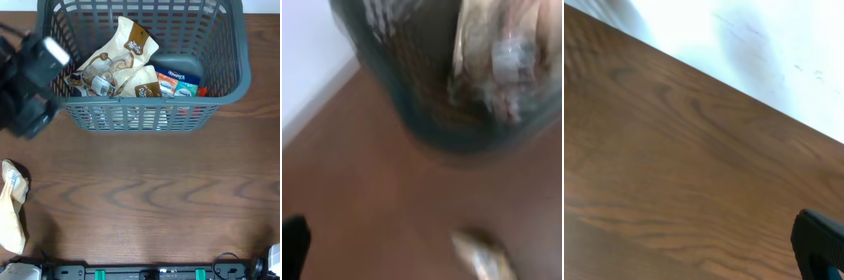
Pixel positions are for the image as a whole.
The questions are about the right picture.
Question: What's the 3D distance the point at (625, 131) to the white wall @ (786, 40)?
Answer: About 29.9 cm

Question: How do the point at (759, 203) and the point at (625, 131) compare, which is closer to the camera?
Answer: The point at (625, 131)

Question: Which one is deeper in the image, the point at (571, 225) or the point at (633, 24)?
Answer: The point at (633, 24)

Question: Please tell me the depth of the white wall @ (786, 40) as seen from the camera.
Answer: About 43.0 cm

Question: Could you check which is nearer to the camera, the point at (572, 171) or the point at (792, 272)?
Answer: The point at (792, 272)

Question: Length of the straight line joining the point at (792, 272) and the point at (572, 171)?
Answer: About 40.0 cm

